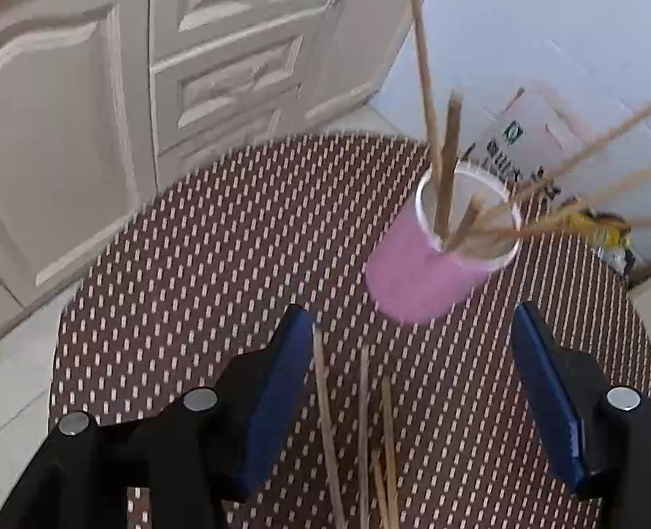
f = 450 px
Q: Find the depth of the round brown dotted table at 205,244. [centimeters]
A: Approximately 35.2 centimeters
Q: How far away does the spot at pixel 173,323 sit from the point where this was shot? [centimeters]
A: Approximately 31.9 centimeters
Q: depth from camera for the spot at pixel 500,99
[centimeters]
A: Approximately 110.0 centimeters
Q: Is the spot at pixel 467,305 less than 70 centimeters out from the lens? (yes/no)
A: Yes
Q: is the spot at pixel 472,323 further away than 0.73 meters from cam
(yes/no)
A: No
